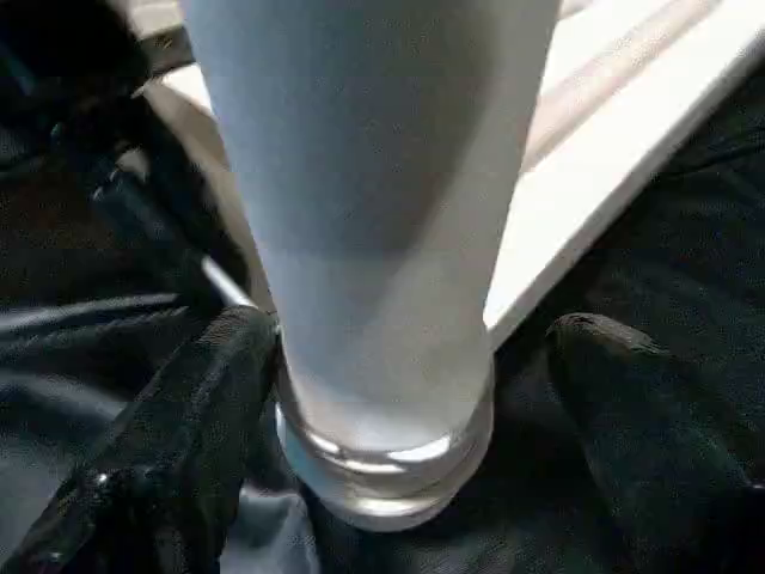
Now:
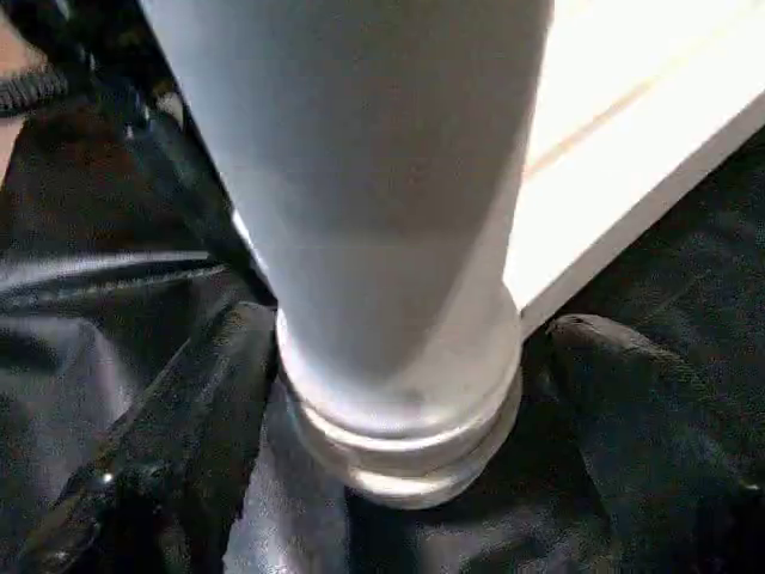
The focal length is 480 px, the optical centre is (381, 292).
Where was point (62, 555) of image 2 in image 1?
on the gripper
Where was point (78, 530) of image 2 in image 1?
on the gripper
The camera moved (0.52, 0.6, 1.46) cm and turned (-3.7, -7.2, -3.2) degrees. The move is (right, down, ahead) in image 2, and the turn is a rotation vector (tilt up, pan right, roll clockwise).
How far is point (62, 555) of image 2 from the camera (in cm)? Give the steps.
Same point in image 1: it moves with the camera, so can't triangulate
Depth ≈ 5.5 cm
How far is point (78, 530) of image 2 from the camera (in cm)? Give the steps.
Same point in image 1: it moves with the camera, so can't triangulate
Depth ≈ 5.6 cm
